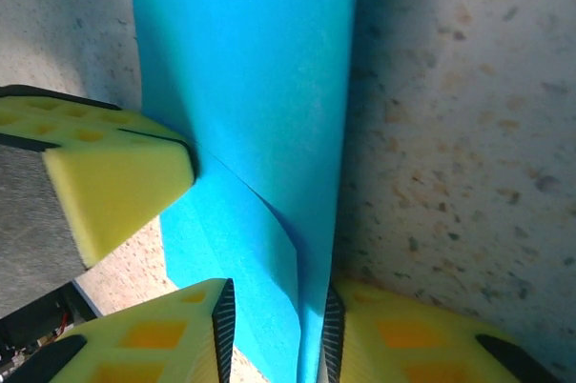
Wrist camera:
**Break down the path from the hand to the blue sheet at column 244, row 9 into its three gripper-frame parts.**
0.3 inches to the left, 2.6 inches up, 0.8 inches forward

